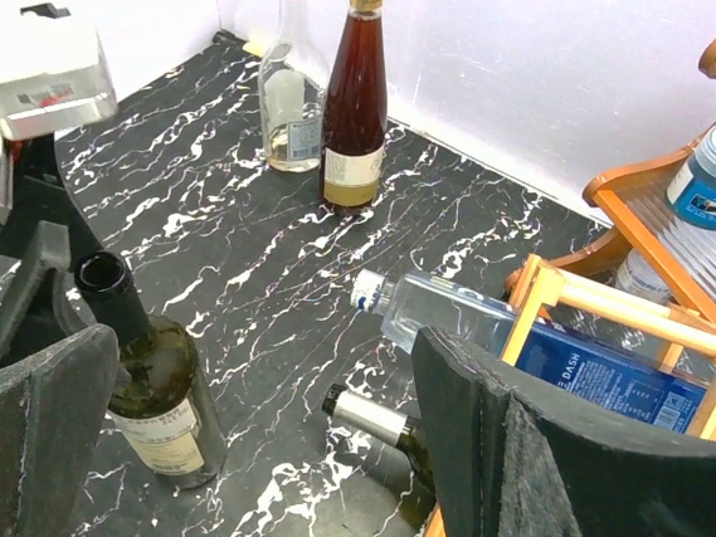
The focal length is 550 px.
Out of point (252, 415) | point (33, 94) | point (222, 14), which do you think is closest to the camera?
point (33, 94)

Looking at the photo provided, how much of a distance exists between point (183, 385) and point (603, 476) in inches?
12.82

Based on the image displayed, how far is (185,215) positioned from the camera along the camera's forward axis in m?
0.685

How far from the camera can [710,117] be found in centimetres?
61.7

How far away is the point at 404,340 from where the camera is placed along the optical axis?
43.1 cm

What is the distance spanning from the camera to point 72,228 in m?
0.294

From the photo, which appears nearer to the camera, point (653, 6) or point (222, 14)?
point (653, 6)

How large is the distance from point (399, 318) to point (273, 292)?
23.6 cm

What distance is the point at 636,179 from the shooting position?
0.539 m

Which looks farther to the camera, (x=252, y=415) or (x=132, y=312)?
(x=252, y=415)

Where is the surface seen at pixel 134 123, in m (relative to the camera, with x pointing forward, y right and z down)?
(0.785, -0.336, -0.217)

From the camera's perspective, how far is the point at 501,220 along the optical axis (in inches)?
28.50

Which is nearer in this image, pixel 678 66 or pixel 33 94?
pixel 33 94

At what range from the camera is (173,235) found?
66.4 cm

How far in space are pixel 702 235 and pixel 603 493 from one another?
0.537 m

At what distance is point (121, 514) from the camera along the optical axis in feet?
1.530

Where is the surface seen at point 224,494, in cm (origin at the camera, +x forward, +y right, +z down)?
(48.7, -12.3, 20.8)

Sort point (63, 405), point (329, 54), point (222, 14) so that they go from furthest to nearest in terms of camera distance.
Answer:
point (222, 14), point (329, 54), point (63, 405)

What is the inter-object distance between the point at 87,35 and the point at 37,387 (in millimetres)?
140

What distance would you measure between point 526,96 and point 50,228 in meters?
0.648

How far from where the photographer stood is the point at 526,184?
768 mm

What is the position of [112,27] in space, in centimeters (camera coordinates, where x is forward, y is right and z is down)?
(78.3, -36.9, -36.4)

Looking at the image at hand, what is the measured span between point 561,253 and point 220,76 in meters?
0.582
